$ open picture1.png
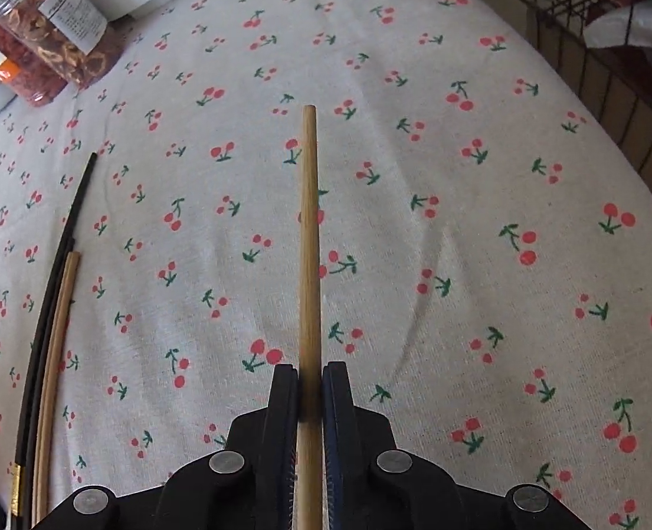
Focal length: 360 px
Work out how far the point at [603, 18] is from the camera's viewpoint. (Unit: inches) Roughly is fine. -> 10 inches
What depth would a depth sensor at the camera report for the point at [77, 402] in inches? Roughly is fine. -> 7 inches
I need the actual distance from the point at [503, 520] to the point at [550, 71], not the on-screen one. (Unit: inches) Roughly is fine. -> 8 inches
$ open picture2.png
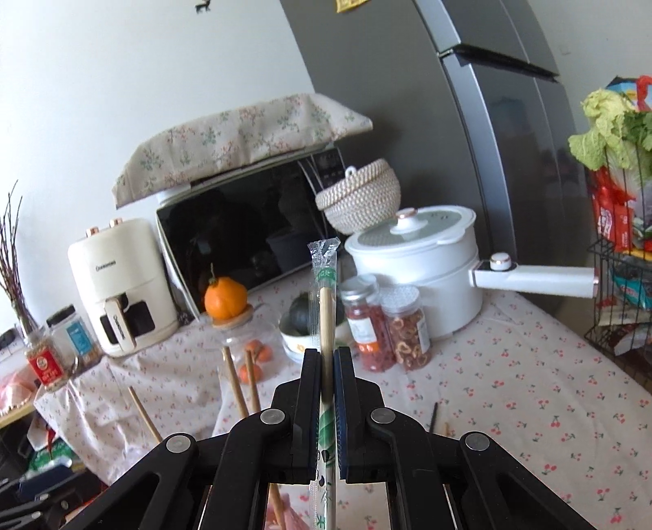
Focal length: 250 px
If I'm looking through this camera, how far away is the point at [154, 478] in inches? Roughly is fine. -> 2 inches
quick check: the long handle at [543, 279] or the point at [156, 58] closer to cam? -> the long handle at [543, 279]
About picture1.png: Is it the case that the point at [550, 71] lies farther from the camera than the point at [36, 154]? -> no
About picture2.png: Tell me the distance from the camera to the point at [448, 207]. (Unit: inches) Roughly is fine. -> 22 inches
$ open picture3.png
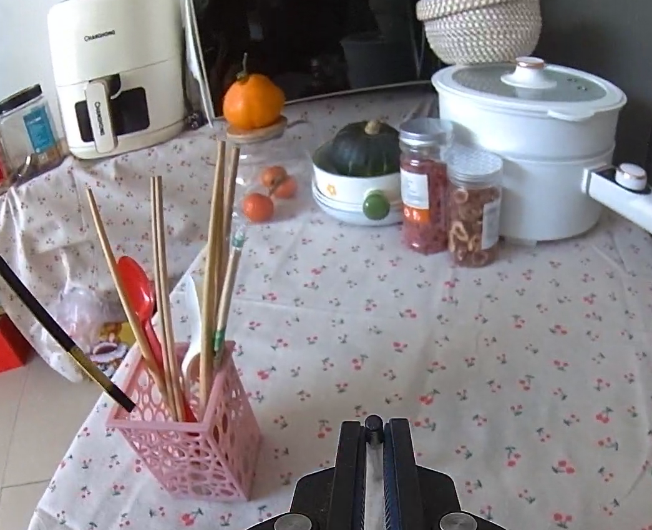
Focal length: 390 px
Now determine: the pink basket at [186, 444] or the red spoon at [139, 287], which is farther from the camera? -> the red spoon
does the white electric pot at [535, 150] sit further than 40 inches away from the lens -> no
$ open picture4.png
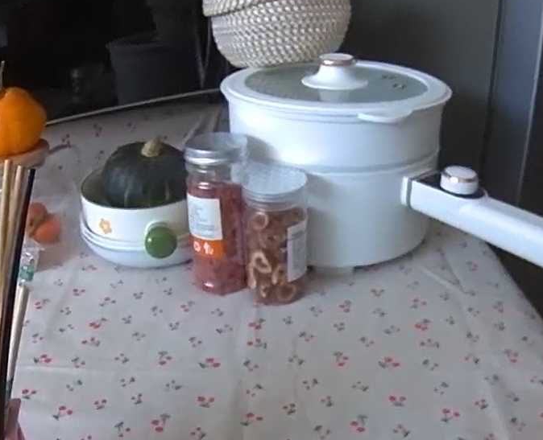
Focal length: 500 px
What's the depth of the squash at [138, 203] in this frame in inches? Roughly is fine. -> 24 inches
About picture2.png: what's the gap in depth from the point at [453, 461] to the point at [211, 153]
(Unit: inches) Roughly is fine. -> 19 inches
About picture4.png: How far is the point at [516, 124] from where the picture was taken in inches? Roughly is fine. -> 29 inches
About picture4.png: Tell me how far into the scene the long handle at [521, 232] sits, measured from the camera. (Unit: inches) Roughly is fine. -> 19 inches
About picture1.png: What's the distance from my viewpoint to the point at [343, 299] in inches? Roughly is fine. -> 7 inches
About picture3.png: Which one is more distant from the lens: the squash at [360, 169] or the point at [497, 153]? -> the squash at [360, 169]
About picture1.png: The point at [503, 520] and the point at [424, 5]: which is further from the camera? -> the point at [424, 5]
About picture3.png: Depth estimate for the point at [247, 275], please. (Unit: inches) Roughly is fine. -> 21 inches
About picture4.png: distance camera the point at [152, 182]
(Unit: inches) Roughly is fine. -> 24 inches
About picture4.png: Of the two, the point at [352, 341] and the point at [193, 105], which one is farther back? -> the point at [193, 105]
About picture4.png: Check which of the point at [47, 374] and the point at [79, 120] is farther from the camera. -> the point at [79, 120]
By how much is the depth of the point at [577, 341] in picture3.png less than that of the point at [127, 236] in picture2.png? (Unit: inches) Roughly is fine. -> 7 inches
